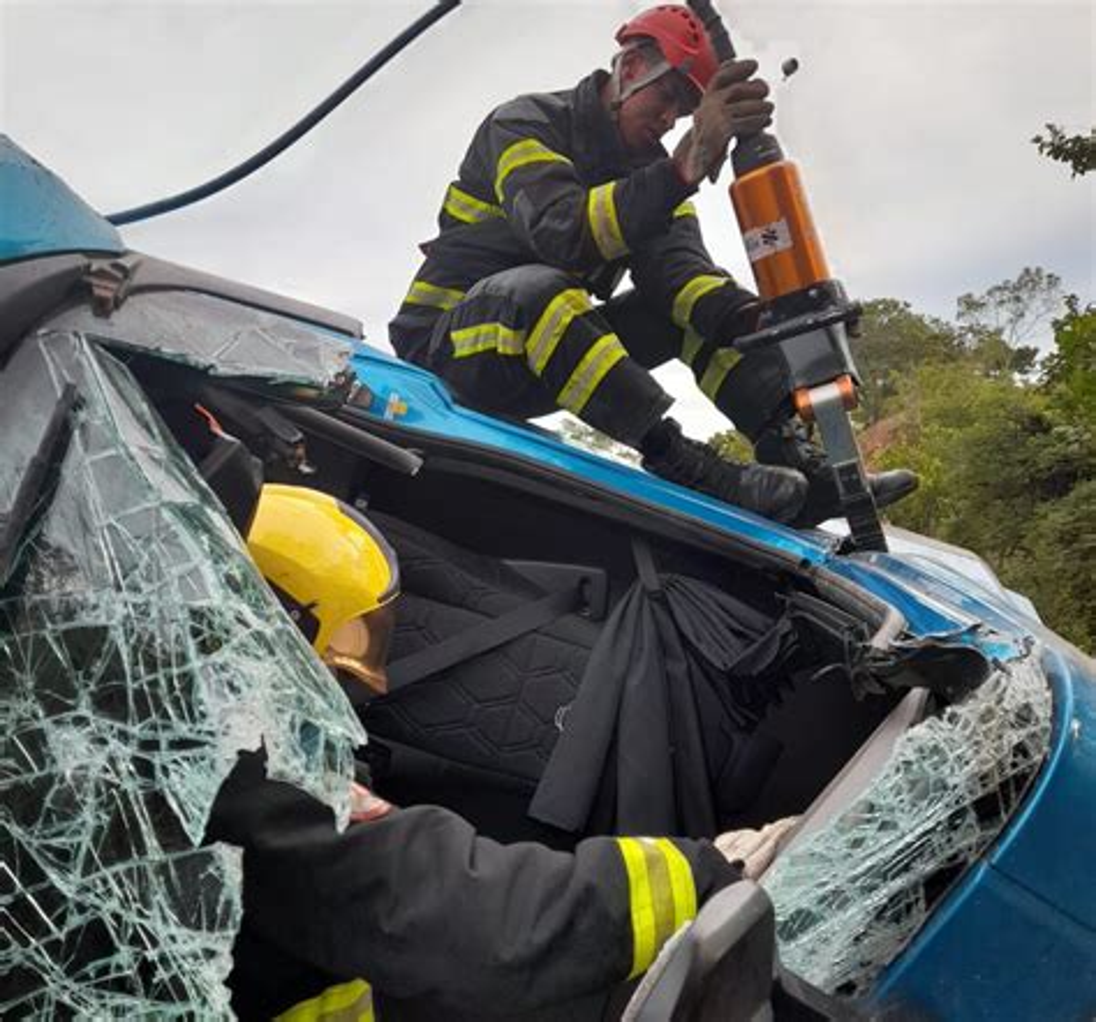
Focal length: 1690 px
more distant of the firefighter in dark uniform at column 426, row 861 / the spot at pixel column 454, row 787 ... spot at pixel column 454, row 787
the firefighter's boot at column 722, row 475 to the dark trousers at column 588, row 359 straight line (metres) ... 0.34
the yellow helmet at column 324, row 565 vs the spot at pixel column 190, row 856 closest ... spot at pixel column 190, row 856
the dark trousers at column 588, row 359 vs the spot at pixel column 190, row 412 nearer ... spot at pixel column 190, row 412
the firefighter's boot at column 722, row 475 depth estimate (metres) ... 3.16
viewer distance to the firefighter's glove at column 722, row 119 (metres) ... 3.10
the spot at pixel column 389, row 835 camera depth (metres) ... 1.93
